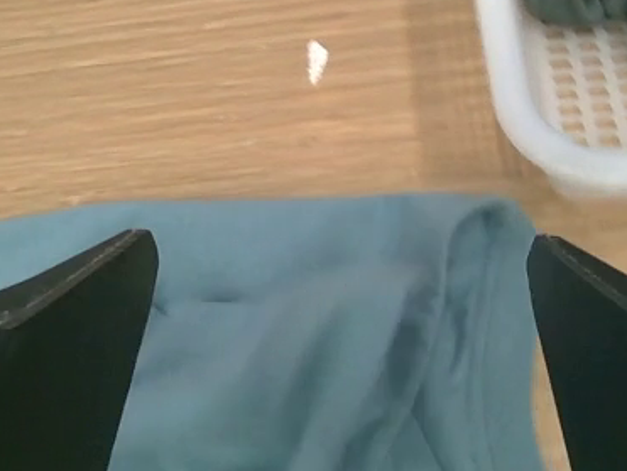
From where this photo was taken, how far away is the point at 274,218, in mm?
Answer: 333
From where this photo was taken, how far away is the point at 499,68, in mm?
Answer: 228
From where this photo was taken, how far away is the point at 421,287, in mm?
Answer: 310
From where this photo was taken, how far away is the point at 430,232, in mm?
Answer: 317
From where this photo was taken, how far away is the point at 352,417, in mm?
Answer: 293
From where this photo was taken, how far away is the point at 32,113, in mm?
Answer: 381
